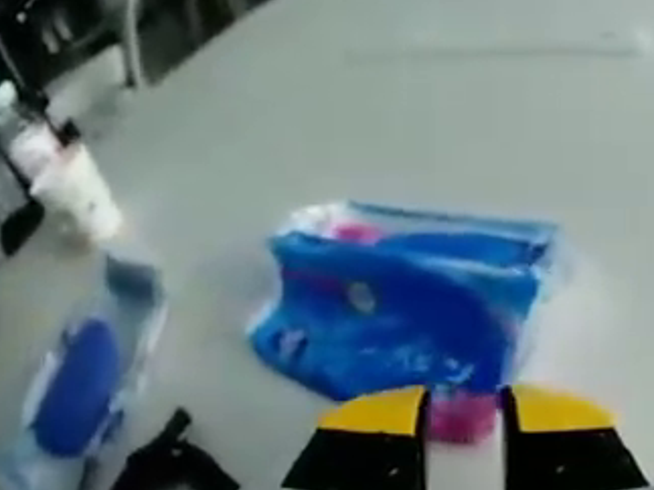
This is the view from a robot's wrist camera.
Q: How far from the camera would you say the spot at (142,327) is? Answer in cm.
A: Somewhere near 25.2 cm.
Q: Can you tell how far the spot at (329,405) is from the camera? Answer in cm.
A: Somewhere near 18.4 cm.
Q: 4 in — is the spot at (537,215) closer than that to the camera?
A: No
